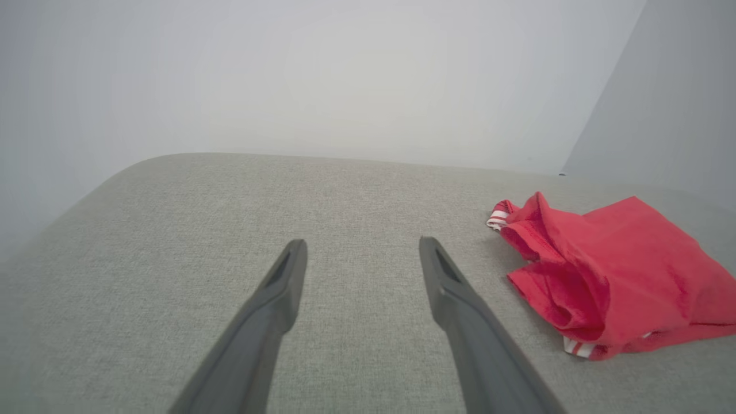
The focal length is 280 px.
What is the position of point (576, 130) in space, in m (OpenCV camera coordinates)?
(0.520, -0.163, 0.682)

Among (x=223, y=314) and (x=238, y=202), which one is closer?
(x=223, y=314)

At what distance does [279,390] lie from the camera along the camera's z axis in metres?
0.176

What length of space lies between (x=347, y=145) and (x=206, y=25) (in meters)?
0.356

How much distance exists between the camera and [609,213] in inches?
11.91

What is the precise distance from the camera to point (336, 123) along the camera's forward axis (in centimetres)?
63.4

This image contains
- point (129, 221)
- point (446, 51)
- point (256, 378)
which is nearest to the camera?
point (256, 378)

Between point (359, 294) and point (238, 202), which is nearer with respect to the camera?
point (359, 294)

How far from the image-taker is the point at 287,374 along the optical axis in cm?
18.4

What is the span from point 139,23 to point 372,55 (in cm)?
43.7

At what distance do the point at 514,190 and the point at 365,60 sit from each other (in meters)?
0.382

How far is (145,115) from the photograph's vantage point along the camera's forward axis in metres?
0.584

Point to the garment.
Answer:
[615, 270]

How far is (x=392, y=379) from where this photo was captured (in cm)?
18.8

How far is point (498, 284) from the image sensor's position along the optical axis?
0.254 m

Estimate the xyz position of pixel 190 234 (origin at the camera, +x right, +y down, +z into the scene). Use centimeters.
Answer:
(-18.2, 4.0, 28.5)

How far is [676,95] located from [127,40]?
1144 mm

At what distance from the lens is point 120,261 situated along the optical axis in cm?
25.1
